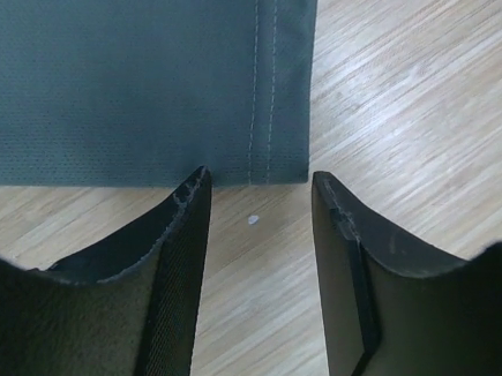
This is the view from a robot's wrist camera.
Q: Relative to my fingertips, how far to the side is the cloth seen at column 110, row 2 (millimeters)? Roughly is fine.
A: left by 51 mm
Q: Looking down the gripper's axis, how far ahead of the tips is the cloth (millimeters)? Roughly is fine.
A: 46 mm
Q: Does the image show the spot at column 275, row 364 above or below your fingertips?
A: below
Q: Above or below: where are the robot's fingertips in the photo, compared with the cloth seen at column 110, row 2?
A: below
